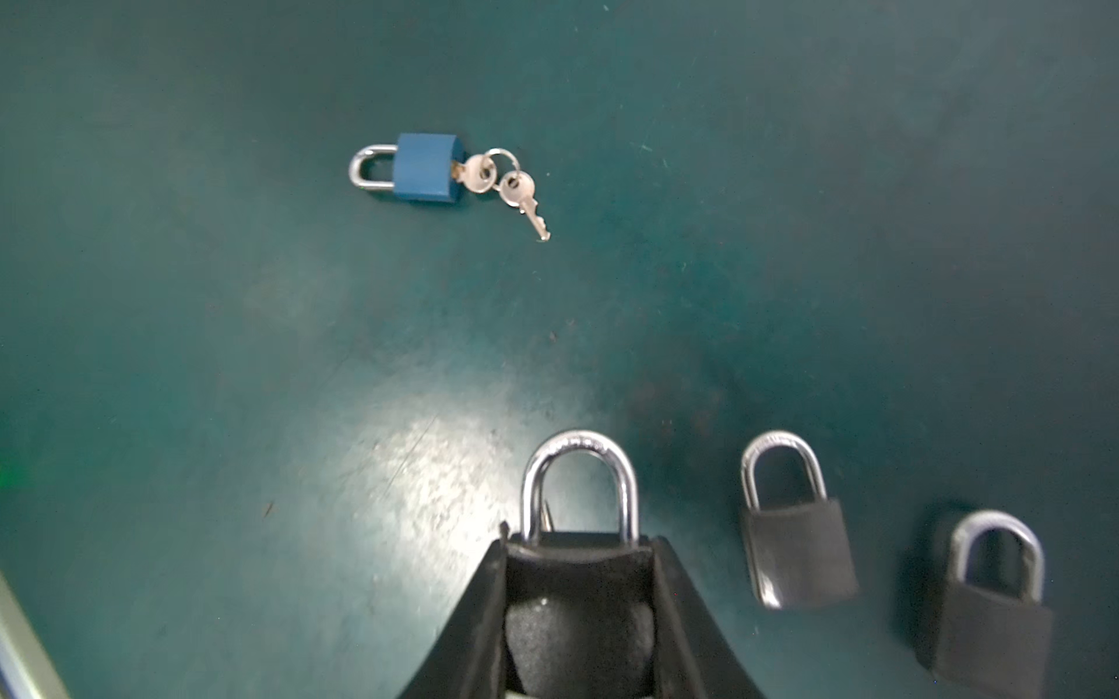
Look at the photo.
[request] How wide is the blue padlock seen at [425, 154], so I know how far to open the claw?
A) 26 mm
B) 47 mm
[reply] A
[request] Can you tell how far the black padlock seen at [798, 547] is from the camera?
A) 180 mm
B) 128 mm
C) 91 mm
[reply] B
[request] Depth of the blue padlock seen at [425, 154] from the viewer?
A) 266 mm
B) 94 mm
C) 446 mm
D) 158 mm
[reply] D
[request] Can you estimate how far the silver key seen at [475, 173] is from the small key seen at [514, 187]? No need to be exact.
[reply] 16 mm
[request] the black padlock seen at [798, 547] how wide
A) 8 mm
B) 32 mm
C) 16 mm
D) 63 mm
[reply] B
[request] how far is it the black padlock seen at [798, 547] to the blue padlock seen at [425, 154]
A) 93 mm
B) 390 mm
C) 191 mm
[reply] C
